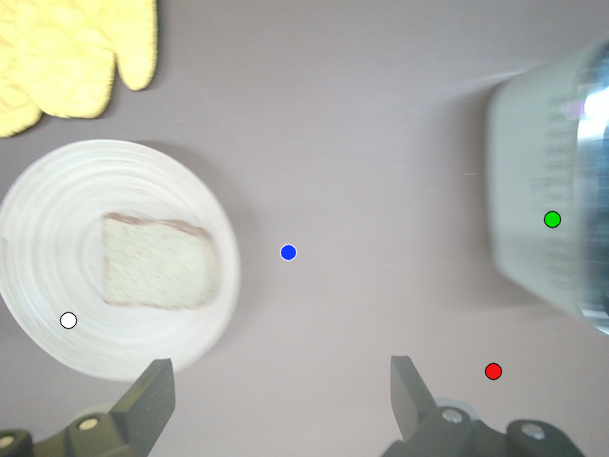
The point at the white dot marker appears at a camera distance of 18.8 inches.
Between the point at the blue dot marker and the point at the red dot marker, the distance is 12.6 inches.
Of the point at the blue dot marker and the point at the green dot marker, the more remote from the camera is the point at the blue dot marker.
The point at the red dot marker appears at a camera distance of 19.4 inches.
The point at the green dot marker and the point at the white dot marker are 22.2 inches apart.
